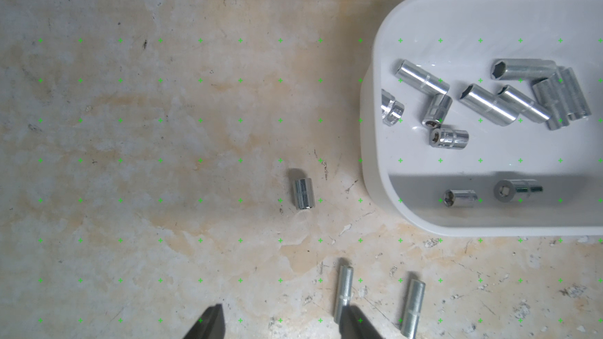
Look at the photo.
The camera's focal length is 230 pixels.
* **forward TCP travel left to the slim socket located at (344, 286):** 3 inches
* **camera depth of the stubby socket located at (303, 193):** 8 inches
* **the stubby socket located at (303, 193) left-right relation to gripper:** right
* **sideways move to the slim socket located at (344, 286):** right 2 inches
